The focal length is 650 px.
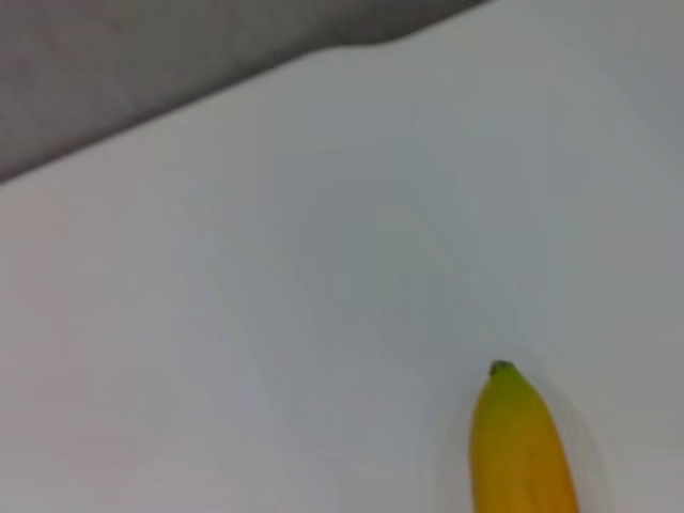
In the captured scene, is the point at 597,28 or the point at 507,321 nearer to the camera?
the point at 507,321

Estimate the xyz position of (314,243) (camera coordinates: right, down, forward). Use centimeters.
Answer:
(-1.1, -0.9, 34.7)

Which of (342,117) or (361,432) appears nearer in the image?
(361,432)

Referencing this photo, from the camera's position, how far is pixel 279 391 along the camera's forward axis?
1.016 ft

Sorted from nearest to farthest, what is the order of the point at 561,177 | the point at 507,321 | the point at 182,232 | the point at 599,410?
the point at 599,410 → the point at 507,321 → the point at 561,177 → the point at 182,232

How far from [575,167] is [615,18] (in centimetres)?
11.4

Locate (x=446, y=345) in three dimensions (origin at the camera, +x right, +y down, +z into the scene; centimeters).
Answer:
(5.1, 4.0, 30.1)

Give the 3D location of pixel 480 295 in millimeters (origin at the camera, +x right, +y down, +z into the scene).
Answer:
(69, 17, 309)

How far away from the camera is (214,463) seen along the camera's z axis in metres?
0.30

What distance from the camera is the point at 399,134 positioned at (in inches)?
14.68

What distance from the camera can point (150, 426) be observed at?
317 mm

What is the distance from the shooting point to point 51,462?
32.0cm

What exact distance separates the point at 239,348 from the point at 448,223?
0.12 metres

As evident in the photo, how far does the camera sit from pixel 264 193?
0.37 meters

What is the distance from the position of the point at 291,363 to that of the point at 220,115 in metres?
0.18

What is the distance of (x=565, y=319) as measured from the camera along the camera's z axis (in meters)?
0.29

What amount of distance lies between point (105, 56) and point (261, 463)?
0.26 m

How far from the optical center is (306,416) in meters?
0.30

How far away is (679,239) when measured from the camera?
0.989 feet

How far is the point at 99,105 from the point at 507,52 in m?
0.26

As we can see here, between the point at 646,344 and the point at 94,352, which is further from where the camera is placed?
the point at 94,352

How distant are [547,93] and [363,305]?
0.16m

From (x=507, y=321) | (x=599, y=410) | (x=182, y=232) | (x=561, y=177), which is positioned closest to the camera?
(x=599, y=410)
